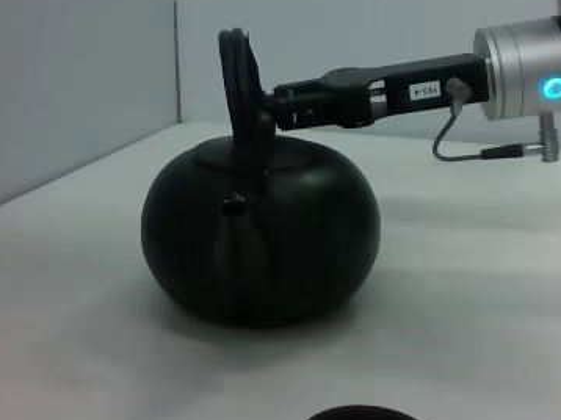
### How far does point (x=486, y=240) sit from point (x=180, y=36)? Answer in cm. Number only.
44

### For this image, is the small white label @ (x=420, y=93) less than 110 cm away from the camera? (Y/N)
Y.

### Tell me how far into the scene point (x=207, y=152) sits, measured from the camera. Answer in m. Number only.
0.51

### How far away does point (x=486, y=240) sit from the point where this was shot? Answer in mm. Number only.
646

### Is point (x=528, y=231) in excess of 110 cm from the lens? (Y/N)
N.

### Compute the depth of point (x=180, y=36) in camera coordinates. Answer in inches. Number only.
38

